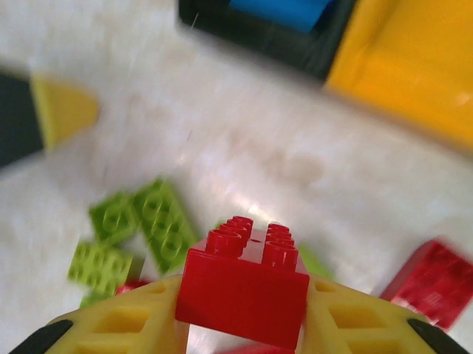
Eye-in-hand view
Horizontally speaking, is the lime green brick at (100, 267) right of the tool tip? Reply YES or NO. NO
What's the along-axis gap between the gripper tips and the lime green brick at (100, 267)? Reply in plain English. Only counting the approach direction, the lime green brick at (100, 267) is forward of the fingertip plane by 9.3 centimetres.
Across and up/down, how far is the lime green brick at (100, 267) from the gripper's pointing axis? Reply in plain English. The alignment correction needed for the lime green brick at (100, 267) in the gripper's frame is 9.9 centimetres to the left and 7.6 centimetres down.
